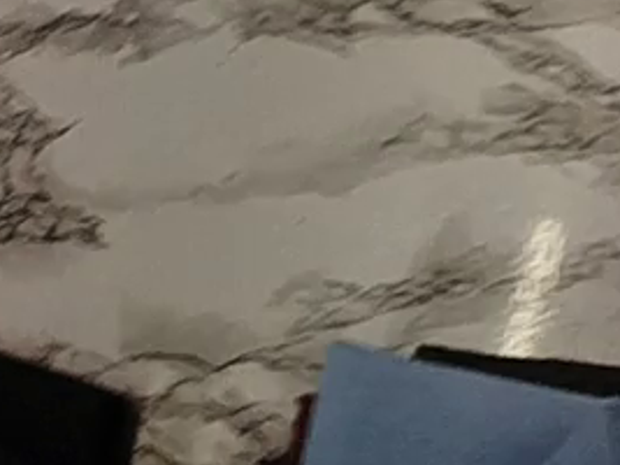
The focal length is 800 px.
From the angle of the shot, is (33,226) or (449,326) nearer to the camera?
(449,326)

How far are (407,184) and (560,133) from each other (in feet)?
0.191

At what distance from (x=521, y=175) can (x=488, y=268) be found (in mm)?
35

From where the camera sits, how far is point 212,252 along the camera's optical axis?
29.4 cm

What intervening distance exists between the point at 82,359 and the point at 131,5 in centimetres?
15.4

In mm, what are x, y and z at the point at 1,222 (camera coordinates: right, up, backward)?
(-130, 3, -321)

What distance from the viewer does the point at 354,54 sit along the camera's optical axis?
304 mm

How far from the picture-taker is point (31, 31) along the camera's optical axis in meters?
0.348

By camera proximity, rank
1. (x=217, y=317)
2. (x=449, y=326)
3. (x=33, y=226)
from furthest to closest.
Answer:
1. (x=33, y=226)
2. (x=217, y=317)
3. (x=449, y=326)

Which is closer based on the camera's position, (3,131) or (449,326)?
(449,326)

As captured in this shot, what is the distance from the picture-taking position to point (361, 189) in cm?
28.7

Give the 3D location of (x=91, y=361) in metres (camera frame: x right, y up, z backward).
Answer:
(-0.082, -0.049, -0.293)

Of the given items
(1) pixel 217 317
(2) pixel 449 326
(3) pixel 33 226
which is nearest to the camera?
(2) pixel 449 326

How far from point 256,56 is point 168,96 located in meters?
0.039

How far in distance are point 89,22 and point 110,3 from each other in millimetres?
13

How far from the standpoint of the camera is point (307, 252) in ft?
0.934

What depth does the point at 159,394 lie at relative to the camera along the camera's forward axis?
282 millimetres

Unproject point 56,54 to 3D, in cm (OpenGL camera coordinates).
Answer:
(-11.4, 7.8, -34.0)

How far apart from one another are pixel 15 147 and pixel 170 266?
3.81 inches

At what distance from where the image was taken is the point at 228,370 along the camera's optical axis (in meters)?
0.279

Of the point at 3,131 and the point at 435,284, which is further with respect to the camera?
the point at 3,131

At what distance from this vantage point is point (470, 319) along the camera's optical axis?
0.867 feet

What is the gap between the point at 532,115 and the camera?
0.279m
